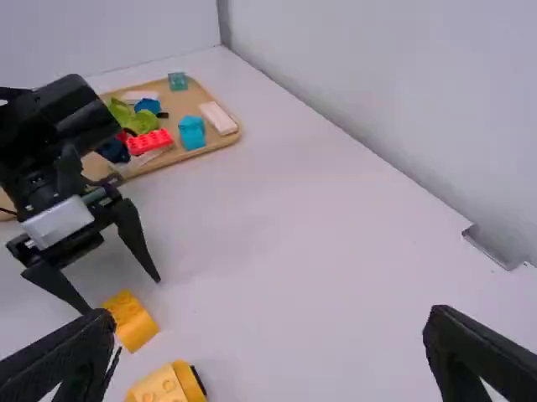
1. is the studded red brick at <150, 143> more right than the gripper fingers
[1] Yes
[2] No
2
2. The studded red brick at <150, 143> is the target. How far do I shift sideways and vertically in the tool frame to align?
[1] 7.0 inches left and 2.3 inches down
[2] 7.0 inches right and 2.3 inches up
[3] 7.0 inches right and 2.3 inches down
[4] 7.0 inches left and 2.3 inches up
1
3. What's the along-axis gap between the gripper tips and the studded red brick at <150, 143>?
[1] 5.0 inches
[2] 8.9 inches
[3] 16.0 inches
3
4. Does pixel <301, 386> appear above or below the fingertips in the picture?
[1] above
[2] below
2
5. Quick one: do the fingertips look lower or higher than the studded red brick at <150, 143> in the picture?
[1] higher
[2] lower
2
